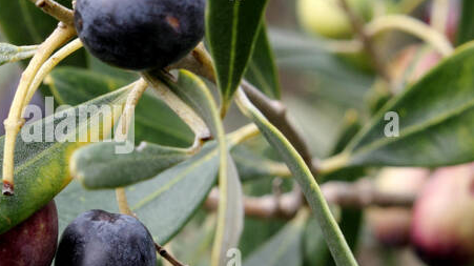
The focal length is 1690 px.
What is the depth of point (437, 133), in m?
0.270
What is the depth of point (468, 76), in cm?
26.1
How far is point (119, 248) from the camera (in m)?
0.220
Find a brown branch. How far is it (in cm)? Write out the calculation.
Pixel: (330, 192)
Edge pixels: (207, 207), (413, 196)
Size in pixels = sqrt((413 - 207)^2 + (207 - 196)^2) = 206 px
Physical size: about 3.8 cm
Distance = focal length * physical size / size in pixels = 1690 * 3.8 / 206 = 31.2 cm
